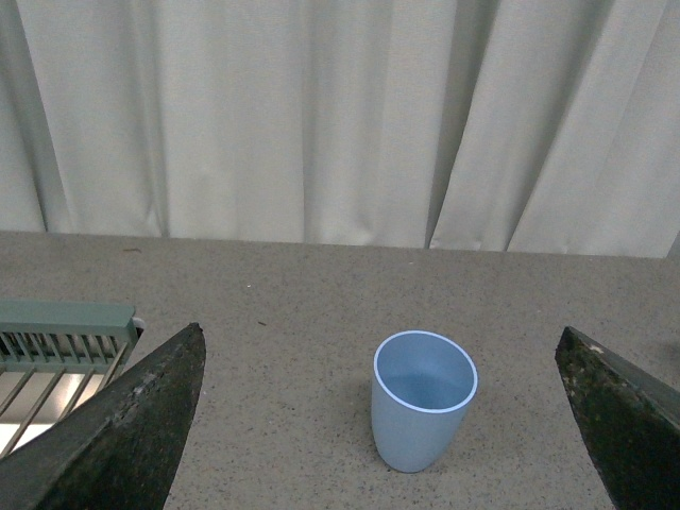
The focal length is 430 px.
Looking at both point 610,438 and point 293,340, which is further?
point 293,340

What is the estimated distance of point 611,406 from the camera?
82mm

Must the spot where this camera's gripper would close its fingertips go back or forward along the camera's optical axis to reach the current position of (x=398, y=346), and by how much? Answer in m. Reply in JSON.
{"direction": "forward", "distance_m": 0.249}

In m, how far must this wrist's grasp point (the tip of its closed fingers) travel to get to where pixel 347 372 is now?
0.360

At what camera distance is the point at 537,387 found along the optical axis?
1.466 feet

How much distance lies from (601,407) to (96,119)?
652 millimetres

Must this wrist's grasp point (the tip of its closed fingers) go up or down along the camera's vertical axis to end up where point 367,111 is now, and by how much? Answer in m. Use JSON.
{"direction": "up", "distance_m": 0.218}

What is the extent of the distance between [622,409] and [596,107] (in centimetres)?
58.3

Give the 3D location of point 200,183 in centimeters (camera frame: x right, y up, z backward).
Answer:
(-20.2, 11.3, -61.3)

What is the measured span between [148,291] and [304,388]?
10.20 inches

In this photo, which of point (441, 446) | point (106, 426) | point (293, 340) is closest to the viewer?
point (106, 426)

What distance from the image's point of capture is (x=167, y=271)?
582mm

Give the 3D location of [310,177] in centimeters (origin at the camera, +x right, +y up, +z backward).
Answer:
(-4.1, 12.0, -60.9)

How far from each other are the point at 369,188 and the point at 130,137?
13.54 inches

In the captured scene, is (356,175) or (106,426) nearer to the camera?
(106,426)

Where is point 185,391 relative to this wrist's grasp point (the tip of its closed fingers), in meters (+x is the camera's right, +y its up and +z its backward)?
(-0.041, -0.006, 0.014)

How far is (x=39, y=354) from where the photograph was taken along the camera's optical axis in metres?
0.486

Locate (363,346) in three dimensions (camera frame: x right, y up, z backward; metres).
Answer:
(0.027, -0.097, -0.481)

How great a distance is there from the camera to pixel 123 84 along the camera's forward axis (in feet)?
1.807

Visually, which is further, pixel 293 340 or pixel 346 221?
pixel 346 221

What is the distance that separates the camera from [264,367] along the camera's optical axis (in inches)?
17.64

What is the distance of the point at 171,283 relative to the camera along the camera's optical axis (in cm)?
56.3

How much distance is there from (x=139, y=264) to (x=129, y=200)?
11.3cm

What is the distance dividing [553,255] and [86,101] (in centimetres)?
71.1

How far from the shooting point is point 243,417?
1.299 ft

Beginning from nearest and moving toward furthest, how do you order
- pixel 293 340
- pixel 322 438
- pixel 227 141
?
1. pixel 322 438
2. pixel 293 340
3. pixel 227 141

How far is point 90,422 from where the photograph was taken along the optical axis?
6.7 cm
